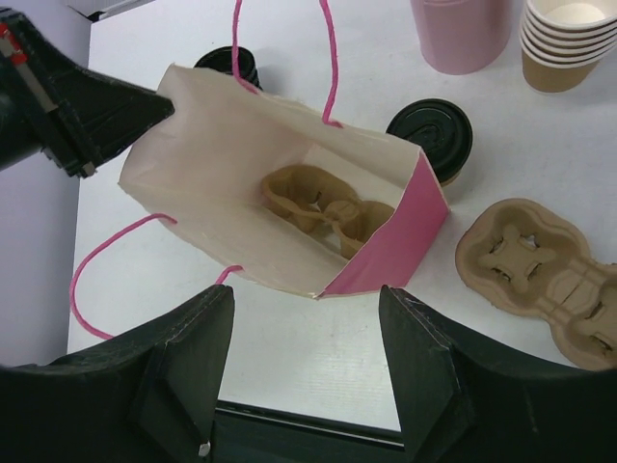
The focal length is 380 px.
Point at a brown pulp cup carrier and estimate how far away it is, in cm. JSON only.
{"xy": [523, 258], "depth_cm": 40.1}
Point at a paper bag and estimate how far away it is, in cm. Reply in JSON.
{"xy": [232, 124], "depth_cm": 36.6}
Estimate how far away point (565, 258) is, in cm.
36.0
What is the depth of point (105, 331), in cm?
67.1
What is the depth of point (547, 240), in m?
0.38
